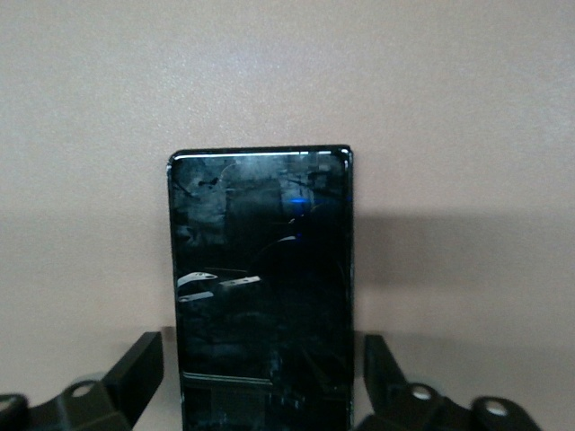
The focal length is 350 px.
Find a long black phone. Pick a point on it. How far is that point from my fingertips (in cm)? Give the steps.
Where the fingertips would meet: at (266, 343), depth ≈ 16.4 cm
Long black phone: at (260, 268), depth ≈ 13.4 cm
Ahead = object depth - fingertip depth = 13.4 - 16.4 = -3.0 cm
Right of the fingertips ≈ 0.0 cm
Down from the fingertips ≈ -4.0 cm
Distance = sqrt(ahead^2 + right^2 + down^2) = sqrt((-3.0)^2 + 0.0^2 + (-4.0)^2) = 5.0 cm
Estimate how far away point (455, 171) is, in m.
0.139
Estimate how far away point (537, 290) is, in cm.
14.2
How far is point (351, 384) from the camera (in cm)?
13.9
